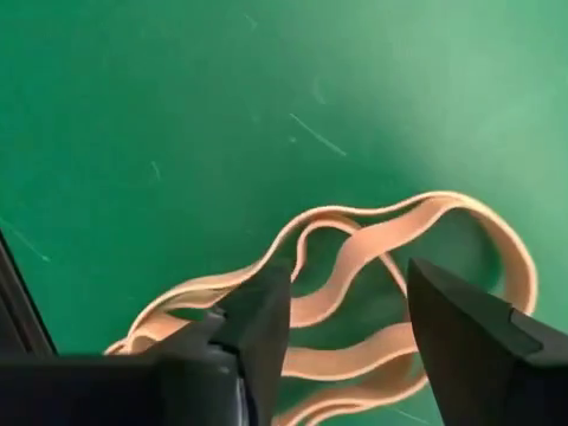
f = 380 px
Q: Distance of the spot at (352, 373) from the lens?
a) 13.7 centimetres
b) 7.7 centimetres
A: a)
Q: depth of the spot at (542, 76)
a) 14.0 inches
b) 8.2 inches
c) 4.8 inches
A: c)
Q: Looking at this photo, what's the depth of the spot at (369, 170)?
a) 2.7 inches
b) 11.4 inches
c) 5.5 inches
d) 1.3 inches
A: c)
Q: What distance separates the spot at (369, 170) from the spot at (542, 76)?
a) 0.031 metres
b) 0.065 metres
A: b)
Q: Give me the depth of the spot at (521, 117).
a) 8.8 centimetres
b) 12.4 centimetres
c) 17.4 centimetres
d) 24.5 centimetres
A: b)
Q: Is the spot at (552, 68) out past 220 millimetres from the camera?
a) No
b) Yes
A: a)
